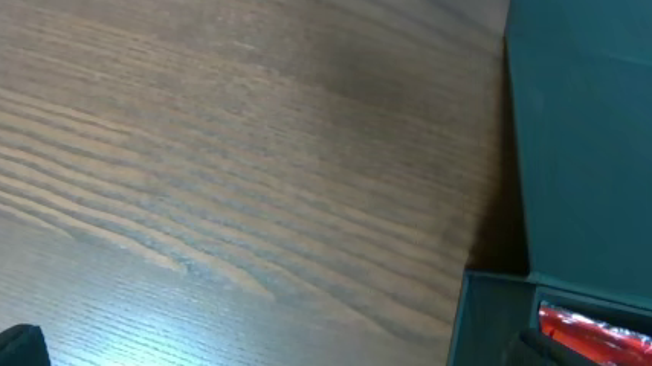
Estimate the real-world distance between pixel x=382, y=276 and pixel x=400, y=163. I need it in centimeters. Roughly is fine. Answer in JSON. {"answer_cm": 7}
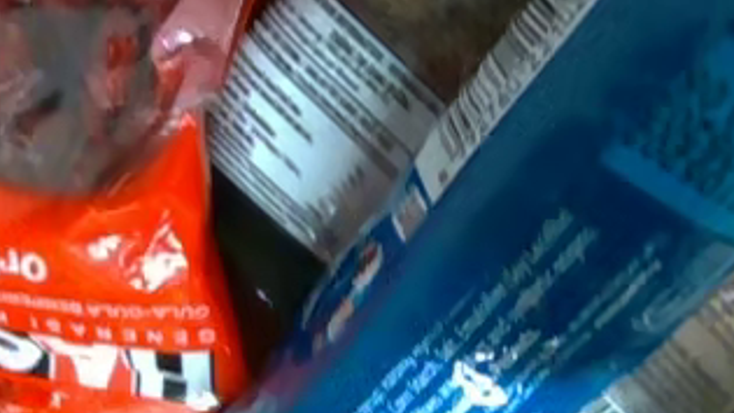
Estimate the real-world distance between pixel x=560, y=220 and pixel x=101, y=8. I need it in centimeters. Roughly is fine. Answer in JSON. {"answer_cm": 8}
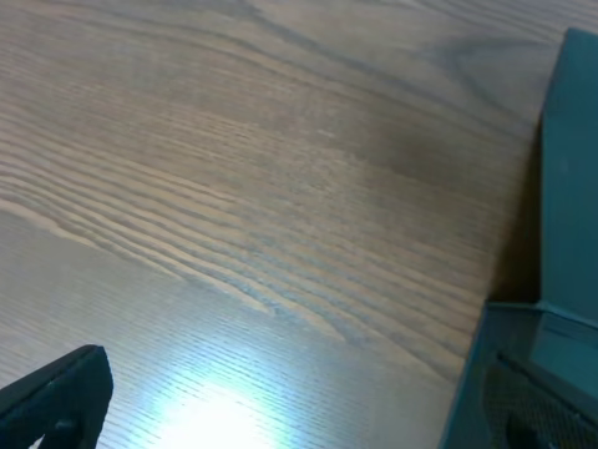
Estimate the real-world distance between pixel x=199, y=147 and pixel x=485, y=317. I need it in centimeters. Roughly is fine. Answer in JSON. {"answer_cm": 27}
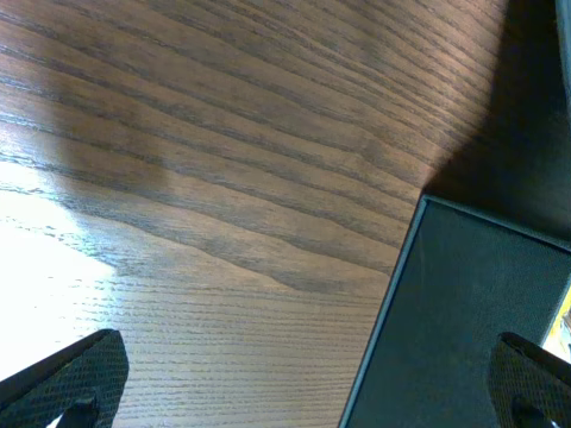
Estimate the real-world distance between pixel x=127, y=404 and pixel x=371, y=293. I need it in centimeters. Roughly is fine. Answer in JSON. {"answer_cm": 13}
